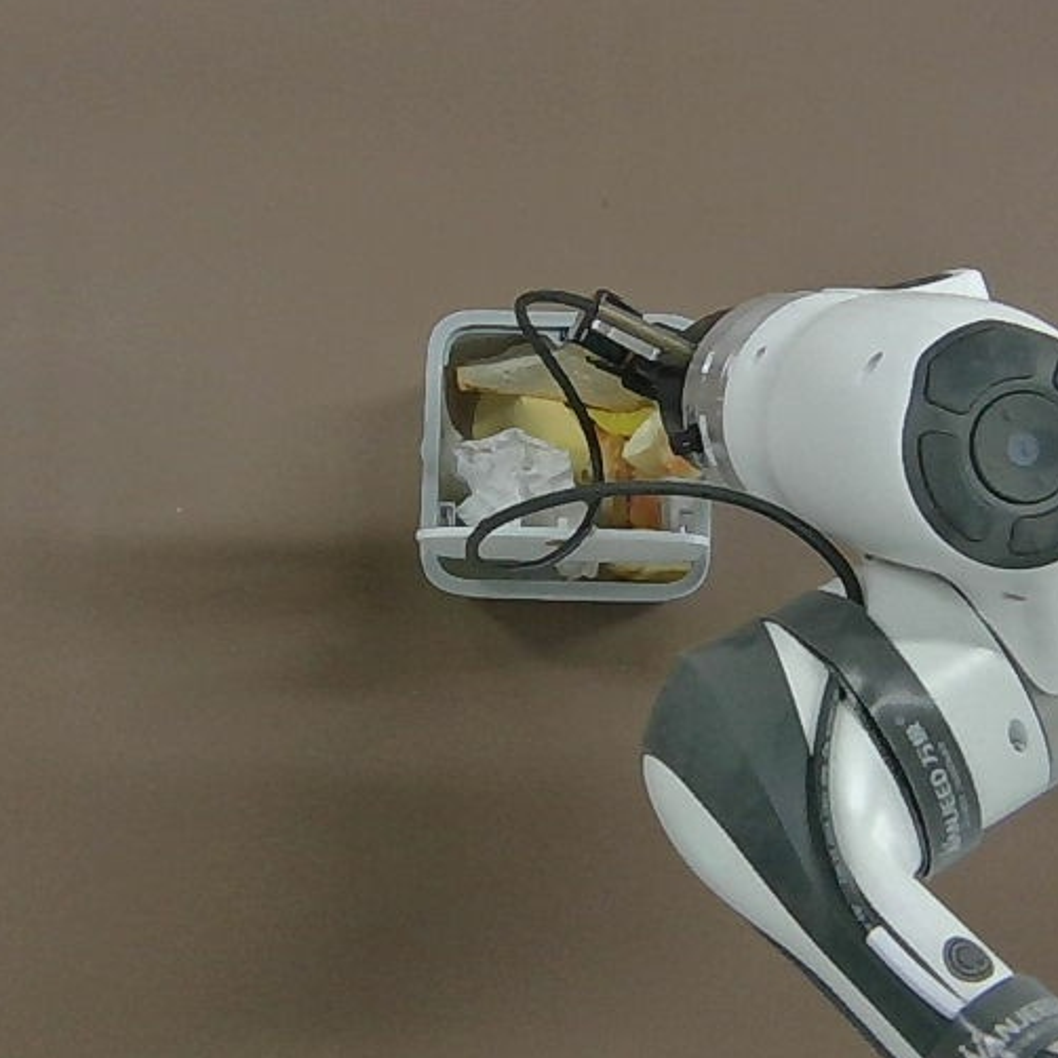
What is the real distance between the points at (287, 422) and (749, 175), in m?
0.33
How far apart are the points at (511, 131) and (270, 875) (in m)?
0.48
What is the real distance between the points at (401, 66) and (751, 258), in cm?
25.5
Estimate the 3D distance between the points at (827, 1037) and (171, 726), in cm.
42.6
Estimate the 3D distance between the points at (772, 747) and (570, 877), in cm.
44.3
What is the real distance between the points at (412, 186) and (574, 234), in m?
0.11
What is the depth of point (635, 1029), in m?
0.84
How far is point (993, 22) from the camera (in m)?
0.93
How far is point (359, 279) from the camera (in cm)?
89.6
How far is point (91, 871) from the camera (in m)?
0.85
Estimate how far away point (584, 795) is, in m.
0.85
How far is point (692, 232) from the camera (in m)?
0.90
